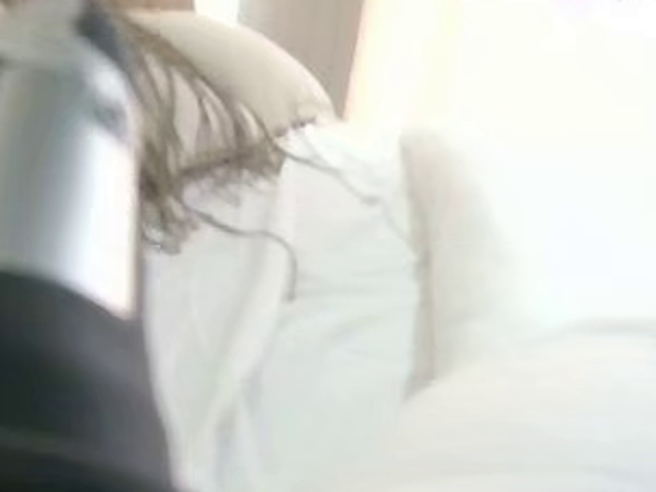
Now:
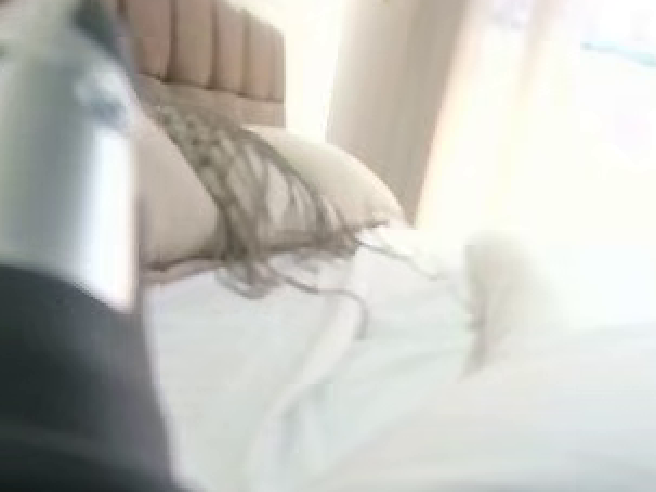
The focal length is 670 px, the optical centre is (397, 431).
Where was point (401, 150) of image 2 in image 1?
[328, 10]
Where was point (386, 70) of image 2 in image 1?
out of view
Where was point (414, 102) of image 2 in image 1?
out of view
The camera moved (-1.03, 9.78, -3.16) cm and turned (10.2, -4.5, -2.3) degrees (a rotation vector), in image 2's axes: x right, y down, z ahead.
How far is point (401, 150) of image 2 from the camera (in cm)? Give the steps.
Match in image 1: (328, 10)
Lens distortion: too large to triangulate
Depth by eye: about 308.7 cm
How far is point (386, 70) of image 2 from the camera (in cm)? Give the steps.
Match in image 1: out of view, so can't triangulate
Depth by eye: about 294.4 cm
